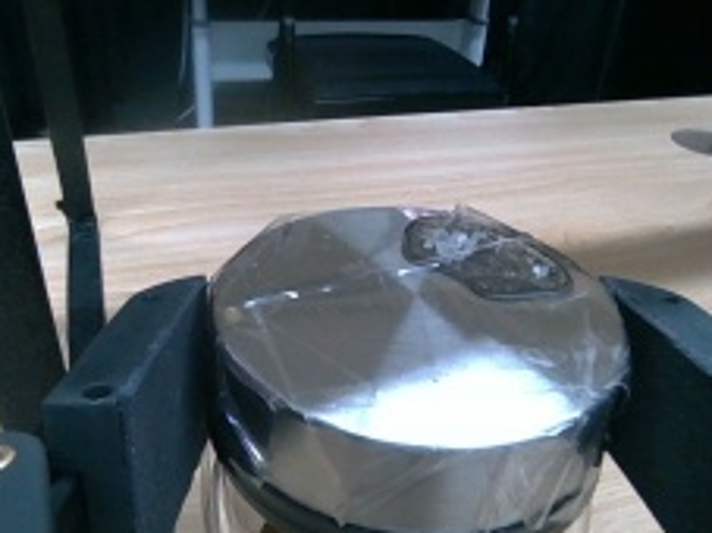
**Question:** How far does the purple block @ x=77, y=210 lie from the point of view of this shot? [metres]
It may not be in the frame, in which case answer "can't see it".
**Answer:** can't see it

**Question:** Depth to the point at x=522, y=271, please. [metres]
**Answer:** 0.101m

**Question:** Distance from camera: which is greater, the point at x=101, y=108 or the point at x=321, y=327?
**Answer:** The point at x=101, y=108

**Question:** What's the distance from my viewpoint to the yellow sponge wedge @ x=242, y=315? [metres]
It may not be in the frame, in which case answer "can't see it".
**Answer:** can't see it

